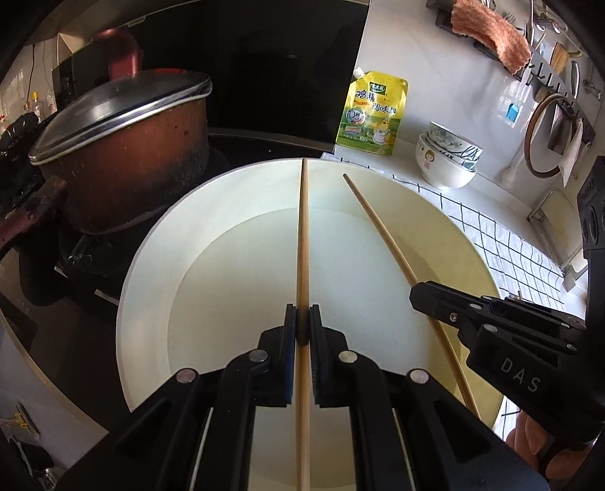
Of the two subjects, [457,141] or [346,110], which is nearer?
[457,141]

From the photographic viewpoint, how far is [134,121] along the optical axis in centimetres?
9.8

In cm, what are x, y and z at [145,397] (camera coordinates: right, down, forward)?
(-8.3, 7.6, 8.3)

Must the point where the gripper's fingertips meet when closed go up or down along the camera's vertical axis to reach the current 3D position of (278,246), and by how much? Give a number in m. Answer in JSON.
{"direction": "up", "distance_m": 0.042}

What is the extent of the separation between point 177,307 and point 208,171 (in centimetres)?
13.4

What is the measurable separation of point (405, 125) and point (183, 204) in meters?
0.463

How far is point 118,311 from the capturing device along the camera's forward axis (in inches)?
3.83

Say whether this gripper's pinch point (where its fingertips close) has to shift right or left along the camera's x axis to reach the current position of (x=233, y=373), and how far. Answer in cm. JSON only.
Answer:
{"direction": "left", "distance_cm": 2.3}

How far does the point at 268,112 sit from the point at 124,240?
1.096ft

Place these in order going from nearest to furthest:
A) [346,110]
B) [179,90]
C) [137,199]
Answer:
[179,90], [137,199], [346,110]

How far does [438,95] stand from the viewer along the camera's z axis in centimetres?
33.5

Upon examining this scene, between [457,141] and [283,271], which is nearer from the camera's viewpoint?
[283,271]

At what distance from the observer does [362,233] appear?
24.0 cm

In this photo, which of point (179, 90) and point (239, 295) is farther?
point (239, 295)

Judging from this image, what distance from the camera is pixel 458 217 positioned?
0.336 metres

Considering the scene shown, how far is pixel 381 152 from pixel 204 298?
43.3cm

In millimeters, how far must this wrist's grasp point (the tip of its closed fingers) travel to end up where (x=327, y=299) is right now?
63

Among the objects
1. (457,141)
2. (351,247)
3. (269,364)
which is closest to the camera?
(269,364)

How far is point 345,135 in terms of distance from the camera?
1.370 feet

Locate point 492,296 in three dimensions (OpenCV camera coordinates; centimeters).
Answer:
(17.2, 3.9, 15.4)

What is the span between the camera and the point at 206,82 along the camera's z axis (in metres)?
0.141

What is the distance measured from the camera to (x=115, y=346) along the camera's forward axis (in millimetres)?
148

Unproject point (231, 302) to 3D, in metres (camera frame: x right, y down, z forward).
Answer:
(-0.056, 0.039, 0.175)

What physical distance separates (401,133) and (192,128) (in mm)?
431

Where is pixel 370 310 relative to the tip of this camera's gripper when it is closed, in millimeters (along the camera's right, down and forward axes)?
(59, 14, 59)

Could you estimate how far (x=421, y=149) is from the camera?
1.192 ft

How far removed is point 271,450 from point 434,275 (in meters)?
0.225
